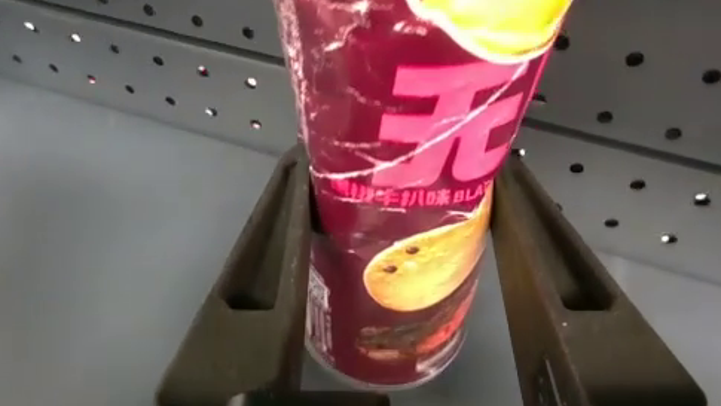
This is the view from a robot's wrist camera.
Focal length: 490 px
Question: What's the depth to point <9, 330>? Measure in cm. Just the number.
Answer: 19.5

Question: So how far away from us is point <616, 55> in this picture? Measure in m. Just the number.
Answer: 0.164

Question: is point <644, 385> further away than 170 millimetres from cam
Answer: no

